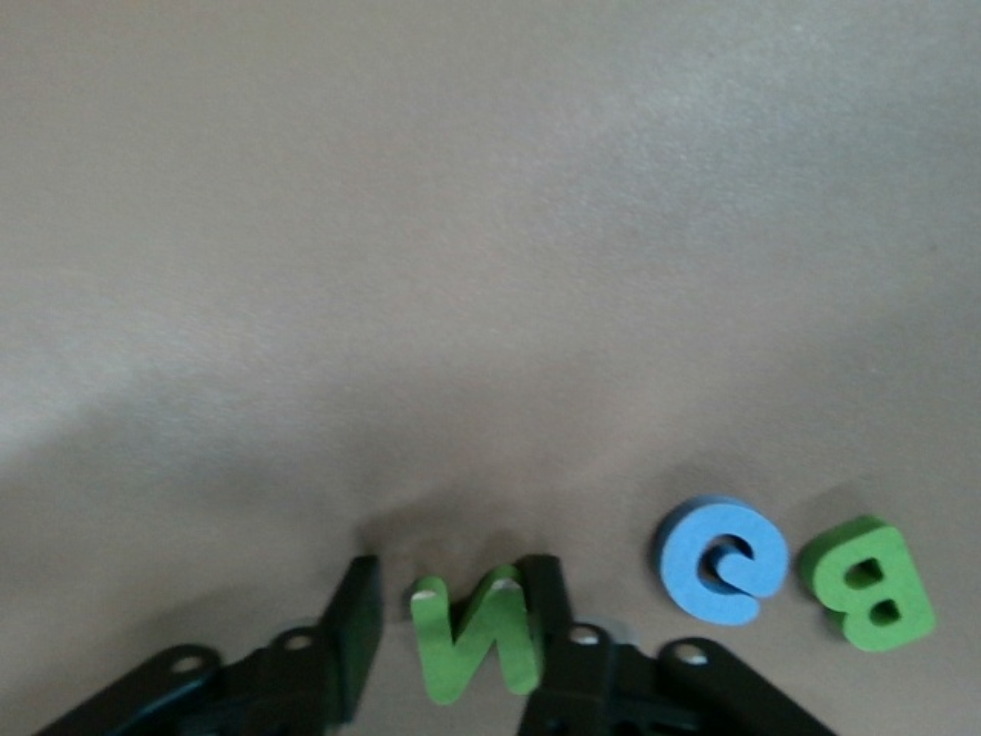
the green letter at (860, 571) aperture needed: 0.024 m
